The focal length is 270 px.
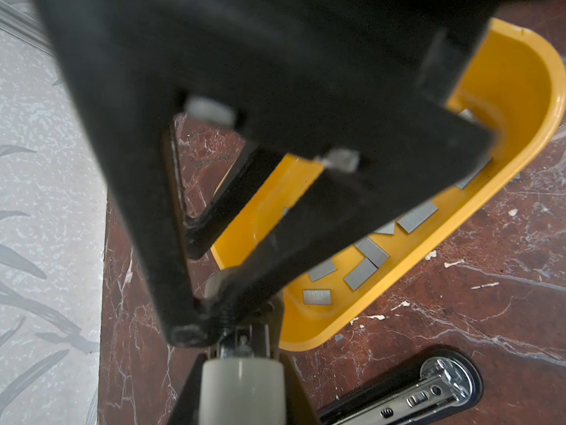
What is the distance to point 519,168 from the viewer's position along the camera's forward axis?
15.6 cm

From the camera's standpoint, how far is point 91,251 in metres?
0.52

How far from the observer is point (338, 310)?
24.7 cm

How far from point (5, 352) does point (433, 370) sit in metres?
0.60

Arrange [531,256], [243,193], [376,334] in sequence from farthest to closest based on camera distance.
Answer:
[376,334]
[531,256]
[243,193]

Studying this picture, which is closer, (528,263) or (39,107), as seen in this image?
(528,263)

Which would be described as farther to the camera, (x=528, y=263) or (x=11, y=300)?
(x=11, y=300)

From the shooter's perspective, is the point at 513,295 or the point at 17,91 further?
the point at 17,91

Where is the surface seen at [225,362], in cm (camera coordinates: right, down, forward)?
(-1.5, 3.6, 6.6)

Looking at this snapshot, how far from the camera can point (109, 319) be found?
0.46 meters

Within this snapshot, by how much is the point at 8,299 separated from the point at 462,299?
2.073ft

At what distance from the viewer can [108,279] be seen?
48.1 centimetres

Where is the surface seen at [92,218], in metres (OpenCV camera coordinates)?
(-0.426, 0.013, 0.540)

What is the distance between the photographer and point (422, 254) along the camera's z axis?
0.554 ft

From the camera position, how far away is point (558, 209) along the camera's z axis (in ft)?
0.65

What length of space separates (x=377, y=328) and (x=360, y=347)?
0.87 inches

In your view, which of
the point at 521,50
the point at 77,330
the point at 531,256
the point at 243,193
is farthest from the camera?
the point at 77,330

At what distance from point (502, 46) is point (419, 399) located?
21.0cm

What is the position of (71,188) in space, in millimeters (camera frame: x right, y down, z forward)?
(-458, -48, 518)

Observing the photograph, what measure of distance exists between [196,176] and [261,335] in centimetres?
34.7

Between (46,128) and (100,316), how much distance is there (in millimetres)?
390

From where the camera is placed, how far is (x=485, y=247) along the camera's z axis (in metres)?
0.21

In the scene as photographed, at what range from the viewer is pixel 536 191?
0.668 ft
